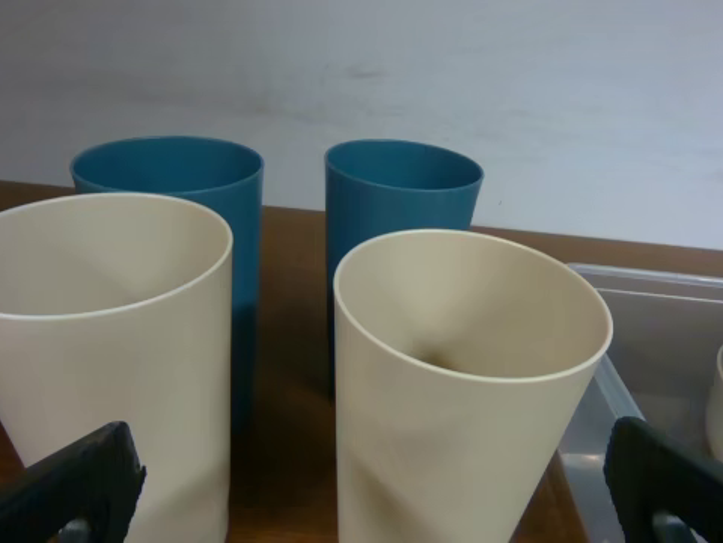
the point at [166, 55] depth value: 55.4 cm
the point at [256, 430] camera distance: 31.7 cm
camera-to-point at [570, 147] distance: 57.5 cm
point-to-point distance the point at [104, 359]–the point at [303, 463]: 17.8 cm
the point at [303, 463] depth estimate: 29.5 cm
